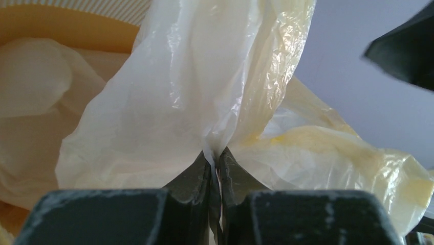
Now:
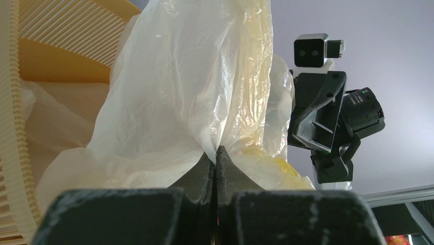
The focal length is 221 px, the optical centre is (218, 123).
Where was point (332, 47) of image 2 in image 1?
moved
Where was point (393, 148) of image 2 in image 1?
out of view
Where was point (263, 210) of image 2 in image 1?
on the gripper
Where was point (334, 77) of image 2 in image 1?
moved
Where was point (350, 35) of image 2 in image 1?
out of view
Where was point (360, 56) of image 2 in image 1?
out of view
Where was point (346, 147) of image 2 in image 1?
out of view
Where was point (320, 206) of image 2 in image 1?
on the gripper
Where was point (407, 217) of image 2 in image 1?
out of view
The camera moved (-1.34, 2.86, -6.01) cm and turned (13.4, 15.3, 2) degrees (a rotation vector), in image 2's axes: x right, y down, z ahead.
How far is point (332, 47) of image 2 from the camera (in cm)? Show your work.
Same point in image 1: it moved, so can't triangulate
Depth by eye ~ 29.3 cm
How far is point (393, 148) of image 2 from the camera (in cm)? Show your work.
Same point in image 1: out of view, so can't triangulate
Depth by eye ~ 69.7 cm
